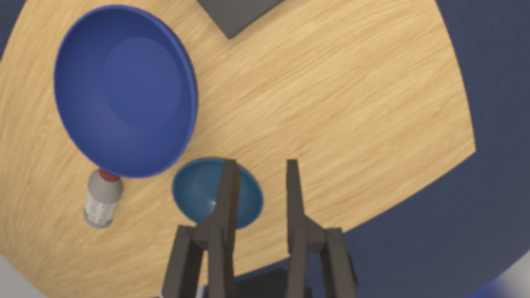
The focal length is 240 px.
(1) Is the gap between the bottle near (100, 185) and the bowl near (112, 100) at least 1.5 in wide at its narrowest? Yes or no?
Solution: no
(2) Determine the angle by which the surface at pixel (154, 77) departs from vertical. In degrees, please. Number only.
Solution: 90
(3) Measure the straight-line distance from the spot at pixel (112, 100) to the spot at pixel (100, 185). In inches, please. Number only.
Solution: 4.1
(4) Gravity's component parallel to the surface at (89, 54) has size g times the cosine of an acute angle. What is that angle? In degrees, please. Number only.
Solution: 39
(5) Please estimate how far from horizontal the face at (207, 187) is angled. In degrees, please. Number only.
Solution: 2
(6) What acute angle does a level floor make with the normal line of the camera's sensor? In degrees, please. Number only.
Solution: 62
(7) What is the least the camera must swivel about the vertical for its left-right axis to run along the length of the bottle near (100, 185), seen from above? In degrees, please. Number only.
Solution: 54
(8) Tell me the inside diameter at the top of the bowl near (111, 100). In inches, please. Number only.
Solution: 6.2
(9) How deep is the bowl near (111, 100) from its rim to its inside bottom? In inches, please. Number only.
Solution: 2.0
